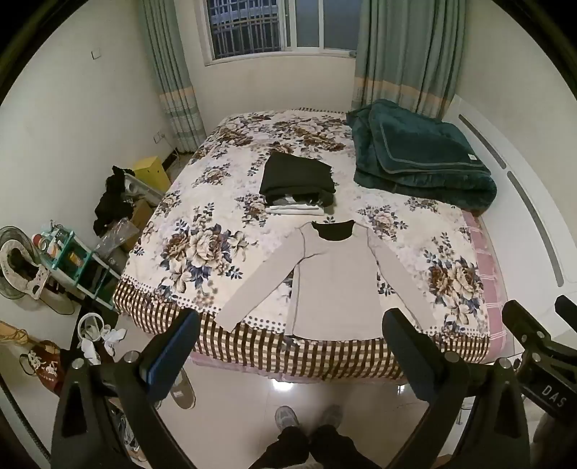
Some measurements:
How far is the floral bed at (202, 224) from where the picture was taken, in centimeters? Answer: In this image, the depth of the floral bed at (202, 224) is roughly 39.3 cm.
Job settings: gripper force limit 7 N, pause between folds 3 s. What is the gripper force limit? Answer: 7 N
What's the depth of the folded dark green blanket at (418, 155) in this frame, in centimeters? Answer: Along the camera's viewing axis, the folded dark green blanket at (418, 155) is 35.0 cm out.
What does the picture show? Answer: It shows a long-sleeved top spread out on a bed in a bedroom, viewed past black gripper parts.
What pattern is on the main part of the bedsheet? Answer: Floral
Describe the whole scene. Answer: A bedroom is seen from above, with a bed against a window wall and a long-sleeved top laid flat on it. Folded dark fabric and a thick folded blanket also rest on the bed, while assorted items stand along the left wall. Black gripper parts frame the view, and someone's feet are visible at the bottom.
